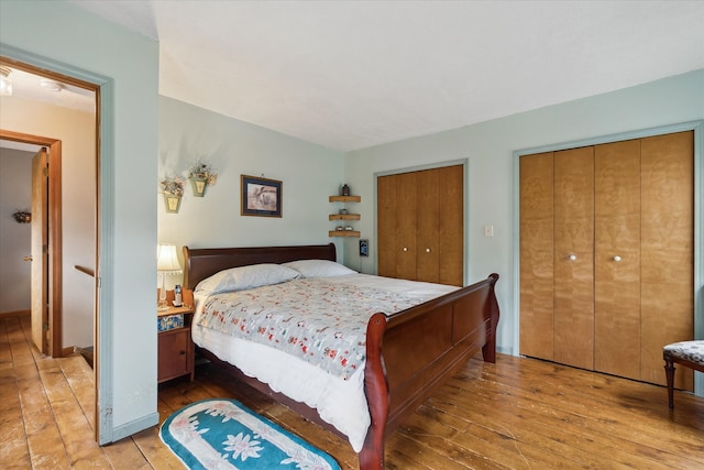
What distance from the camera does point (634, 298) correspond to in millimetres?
2650

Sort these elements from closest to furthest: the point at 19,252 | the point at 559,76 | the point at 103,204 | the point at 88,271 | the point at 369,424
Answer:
the point at 369,424
the point at 103,204
the point at 559,76
the point at 88,271
the point at 19,252

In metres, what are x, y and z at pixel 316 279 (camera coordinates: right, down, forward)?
(-0.40, 0.49, 3.54)

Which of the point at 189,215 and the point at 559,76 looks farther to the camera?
the point at 189,215

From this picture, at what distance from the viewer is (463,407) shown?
2236 millimetres

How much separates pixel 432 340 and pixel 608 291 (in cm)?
189

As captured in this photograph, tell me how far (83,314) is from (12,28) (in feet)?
8.58

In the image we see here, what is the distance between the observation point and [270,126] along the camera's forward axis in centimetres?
366

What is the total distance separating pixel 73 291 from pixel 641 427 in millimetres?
4723

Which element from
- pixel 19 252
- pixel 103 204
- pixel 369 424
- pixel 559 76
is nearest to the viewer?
pixel 369 424

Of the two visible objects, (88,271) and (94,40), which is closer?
(94,40)

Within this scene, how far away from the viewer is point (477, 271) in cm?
349

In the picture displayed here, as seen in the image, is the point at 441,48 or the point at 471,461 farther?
the point at 441,48

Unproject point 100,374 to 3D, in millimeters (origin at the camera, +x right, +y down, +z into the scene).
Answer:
(-1456, 809, 1829)

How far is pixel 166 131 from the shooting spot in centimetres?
288

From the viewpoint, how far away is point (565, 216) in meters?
2.97

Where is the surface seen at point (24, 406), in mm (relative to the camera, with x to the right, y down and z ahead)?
(-2241, 1175, 2162)

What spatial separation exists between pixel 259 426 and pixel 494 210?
2.91m

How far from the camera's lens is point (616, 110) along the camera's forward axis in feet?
8.84

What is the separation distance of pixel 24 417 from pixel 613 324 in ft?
14.6

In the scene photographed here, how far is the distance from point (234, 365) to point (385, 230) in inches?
102

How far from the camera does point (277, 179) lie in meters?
3.87

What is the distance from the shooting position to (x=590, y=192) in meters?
2.84
